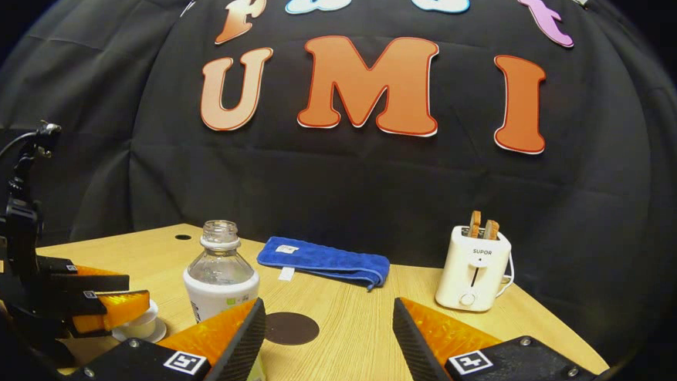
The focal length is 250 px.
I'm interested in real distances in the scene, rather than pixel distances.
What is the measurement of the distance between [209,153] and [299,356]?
708 millimetres

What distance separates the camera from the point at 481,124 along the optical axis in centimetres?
49.4

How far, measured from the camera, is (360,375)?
22.1 cm

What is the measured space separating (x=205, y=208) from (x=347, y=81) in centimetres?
63.6

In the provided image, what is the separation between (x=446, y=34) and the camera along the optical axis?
48.8 cm

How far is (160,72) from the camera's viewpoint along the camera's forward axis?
2.403ft

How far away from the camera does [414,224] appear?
0.582 meters

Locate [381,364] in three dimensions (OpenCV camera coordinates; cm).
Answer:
(6.1, 26.1, 24.5)

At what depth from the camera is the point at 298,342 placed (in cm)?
28.5

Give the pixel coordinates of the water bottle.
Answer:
[221,280]

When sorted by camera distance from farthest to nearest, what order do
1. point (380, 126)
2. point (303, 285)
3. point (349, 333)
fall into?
point (380, 126) > point (303, 285) > point (349, 333)

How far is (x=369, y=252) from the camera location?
62.7 centimetres

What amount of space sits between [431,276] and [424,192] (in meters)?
0.239

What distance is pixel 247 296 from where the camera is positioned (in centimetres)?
14.9

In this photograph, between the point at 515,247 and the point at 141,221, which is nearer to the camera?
the point at 515,247

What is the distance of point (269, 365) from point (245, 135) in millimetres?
647

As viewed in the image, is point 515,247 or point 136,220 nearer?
point 515,247

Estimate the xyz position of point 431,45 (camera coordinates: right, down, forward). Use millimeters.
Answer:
(244, -426, 501)
